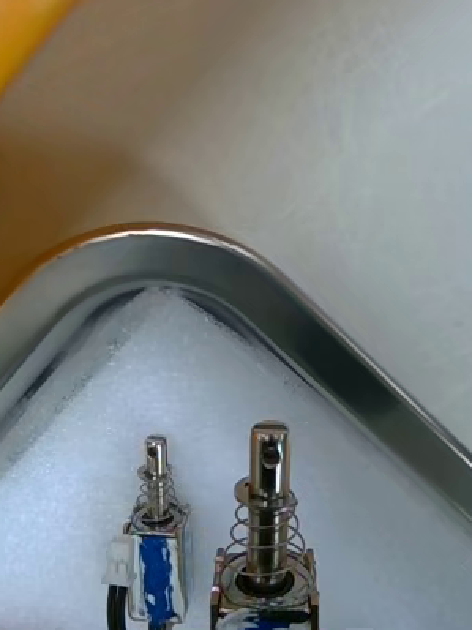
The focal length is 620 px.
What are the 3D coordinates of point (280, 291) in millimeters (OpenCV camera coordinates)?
(9, -5, 127)

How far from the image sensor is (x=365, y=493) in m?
0.171

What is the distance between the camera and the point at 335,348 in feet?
0.426

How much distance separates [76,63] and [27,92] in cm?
1.3

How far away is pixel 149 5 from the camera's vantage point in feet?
0.463

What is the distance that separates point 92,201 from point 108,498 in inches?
3.15

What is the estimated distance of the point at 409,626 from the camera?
183 millimetres

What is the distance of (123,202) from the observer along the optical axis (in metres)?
0.153

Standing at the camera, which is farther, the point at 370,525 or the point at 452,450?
the point at 370,525

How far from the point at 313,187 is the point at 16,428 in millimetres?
99

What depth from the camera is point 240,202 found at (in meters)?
0.153

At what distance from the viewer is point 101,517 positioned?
0.172m

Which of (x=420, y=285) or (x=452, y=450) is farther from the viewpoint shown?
(x=420, y=285)

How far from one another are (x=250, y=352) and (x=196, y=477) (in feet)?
0.128

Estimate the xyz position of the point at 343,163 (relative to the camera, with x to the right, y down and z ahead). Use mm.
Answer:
(26, -36, 150)

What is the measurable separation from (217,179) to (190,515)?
91 mm

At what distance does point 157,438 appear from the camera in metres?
0.165

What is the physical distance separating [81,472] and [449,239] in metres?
0.115

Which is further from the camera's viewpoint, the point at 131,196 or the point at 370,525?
the point at 370,525

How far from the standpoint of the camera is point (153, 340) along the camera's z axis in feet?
0.521

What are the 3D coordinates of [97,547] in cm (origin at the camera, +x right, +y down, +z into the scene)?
(-4.0, 6.7, 17.5)
